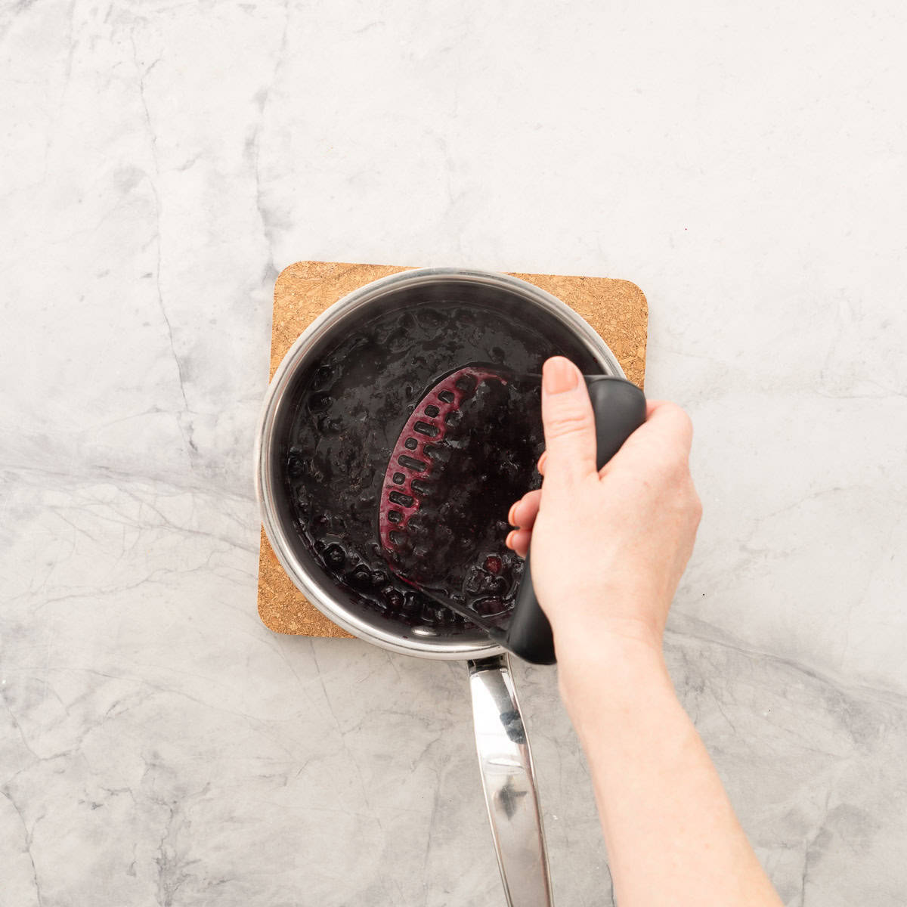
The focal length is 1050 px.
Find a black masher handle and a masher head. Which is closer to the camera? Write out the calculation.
Black masher handle: pixel (608, 440), depth ≈ 41.2 cm
Masher head: pixel (459, 489), depth ≈ 50.2 cm
Comparison: 41.2 < 50.2
Answer: black masher handle
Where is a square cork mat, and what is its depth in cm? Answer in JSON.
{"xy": [340, 280], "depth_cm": 57.4}
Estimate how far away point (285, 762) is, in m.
0.595
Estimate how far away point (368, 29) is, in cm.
59.2
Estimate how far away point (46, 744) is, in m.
0.601
